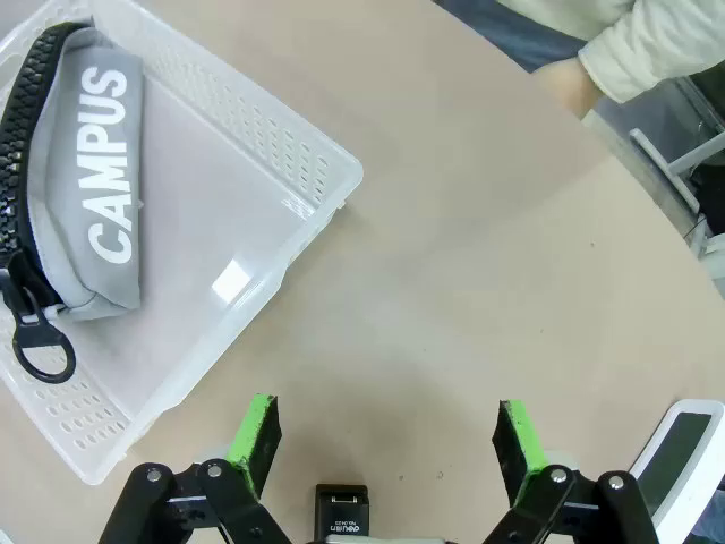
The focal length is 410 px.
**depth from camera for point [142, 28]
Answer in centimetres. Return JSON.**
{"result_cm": 21.8}

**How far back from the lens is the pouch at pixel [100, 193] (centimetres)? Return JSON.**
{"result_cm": 21.9}

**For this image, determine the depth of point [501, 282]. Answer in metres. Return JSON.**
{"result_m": 0.274}

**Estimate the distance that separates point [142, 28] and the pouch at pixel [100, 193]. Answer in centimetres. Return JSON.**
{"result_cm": 12.1}

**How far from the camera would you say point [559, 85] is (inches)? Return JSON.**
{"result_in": 15.2}

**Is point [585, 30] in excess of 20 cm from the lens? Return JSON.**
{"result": true}

